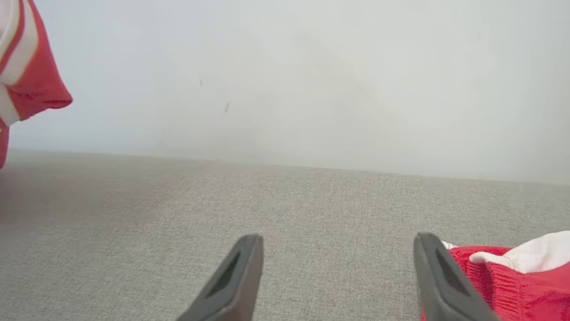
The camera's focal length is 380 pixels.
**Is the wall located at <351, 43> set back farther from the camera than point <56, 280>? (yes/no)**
Yes

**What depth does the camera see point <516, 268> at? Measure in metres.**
0.196

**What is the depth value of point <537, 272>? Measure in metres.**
0.197

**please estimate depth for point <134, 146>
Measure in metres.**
0.661

